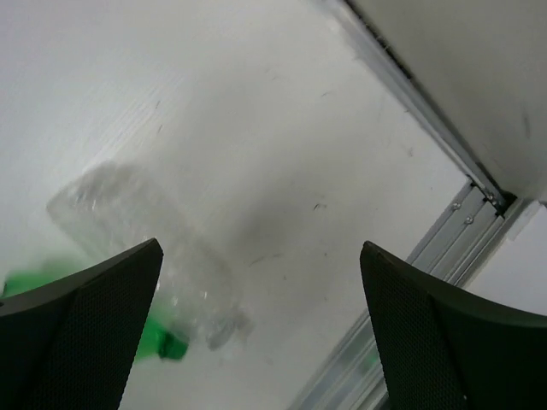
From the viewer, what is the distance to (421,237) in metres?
0.396

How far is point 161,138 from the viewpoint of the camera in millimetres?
310

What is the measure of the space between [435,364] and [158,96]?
301 millimetres

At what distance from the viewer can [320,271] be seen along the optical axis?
36.9 cm

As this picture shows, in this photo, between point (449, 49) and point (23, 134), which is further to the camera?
point (449, 49)

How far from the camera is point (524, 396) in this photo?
0.186ft

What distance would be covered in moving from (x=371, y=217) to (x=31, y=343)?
345mm

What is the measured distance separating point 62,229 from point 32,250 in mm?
32

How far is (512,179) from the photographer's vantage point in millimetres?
417

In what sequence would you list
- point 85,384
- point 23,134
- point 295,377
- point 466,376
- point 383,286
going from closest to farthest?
1. point 466,376
2. point 85,384
3. point 383,286
4. point 23,134
5. point 295,377

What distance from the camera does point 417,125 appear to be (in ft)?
1.228

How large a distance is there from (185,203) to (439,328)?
27.7 centimetres

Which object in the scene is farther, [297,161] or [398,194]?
[398,194]

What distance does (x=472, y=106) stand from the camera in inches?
14.34

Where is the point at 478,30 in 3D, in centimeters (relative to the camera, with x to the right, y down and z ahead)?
(18.6, -16.3, 30.0)

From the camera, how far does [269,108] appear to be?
1.082 ft

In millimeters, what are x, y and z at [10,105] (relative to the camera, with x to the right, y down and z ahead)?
(-220, -88, 277)
